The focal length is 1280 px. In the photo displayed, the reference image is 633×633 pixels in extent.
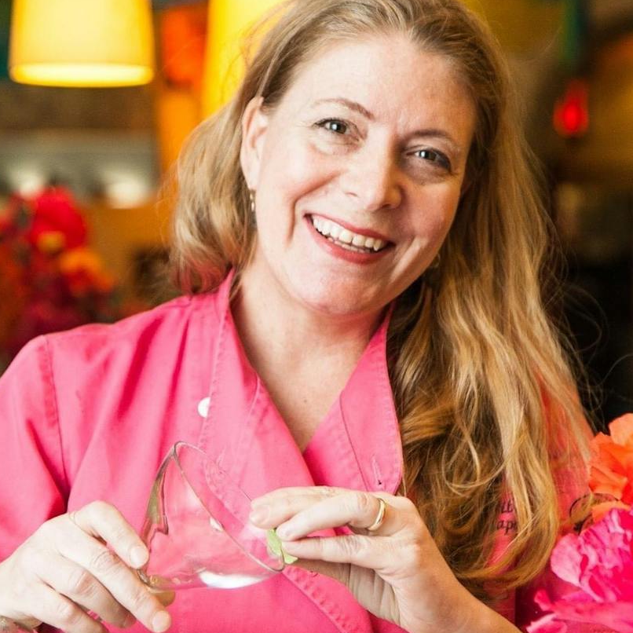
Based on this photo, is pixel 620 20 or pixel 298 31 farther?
pixel 620 20

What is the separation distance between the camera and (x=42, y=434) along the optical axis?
149cm

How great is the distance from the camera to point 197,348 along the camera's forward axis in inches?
62.5

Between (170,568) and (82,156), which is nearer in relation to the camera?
(170,568)

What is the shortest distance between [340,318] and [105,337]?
0.96 feet

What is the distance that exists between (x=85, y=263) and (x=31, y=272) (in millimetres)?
110

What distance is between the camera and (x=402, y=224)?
4.92 ft

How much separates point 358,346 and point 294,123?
1.01ft

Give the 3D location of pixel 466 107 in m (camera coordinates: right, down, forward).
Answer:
(0.18, -0.25, 1.54)

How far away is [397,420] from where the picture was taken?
158 centimetres

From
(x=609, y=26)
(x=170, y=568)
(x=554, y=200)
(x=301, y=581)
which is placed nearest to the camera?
(x=170, y=568)

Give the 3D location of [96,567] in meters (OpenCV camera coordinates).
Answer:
(-0.18, 0.21, 1.05)

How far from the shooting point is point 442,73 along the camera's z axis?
1491 millimetres

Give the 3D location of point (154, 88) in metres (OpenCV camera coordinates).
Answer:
(-0.93, -1.30, 7.33)

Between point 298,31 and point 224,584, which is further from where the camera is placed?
point 298,31

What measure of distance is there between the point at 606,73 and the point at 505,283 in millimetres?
7382

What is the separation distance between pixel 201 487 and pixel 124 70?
1.76 metres

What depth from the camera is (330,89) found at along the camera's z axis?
148 centimetres

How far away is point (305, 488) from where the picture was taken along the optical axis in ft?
3.42

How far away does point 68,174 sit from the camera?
6662mm

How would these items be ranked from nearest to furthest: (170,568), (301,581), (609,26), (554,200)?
(170,568)
(301,581)
(554,200)
(609,26)

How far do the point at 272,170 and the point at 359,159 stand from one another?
0.42ft

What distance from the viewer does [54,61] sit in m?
2.52
